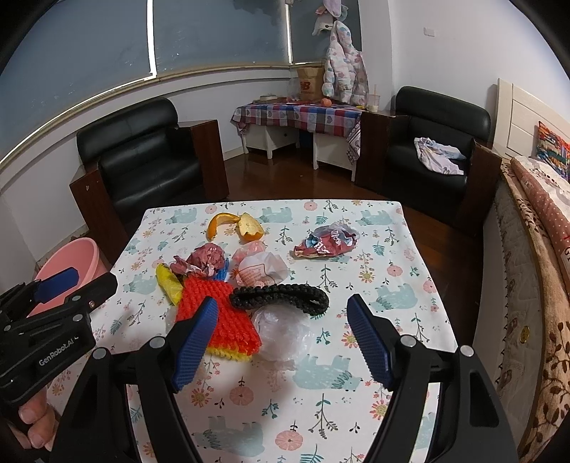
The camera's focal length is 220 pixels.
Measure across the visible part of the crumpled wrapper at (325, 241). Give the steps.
Physical size ≈ 9.7 cm
Edges: (293, 251), (358, 233)
Apparent size = √((358 − 293)² + (251 − 233)²) = 67 px
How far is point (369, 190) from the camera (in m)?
1.414
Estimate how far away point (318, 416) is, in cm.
14.6
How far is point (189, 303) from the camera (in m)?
0.165
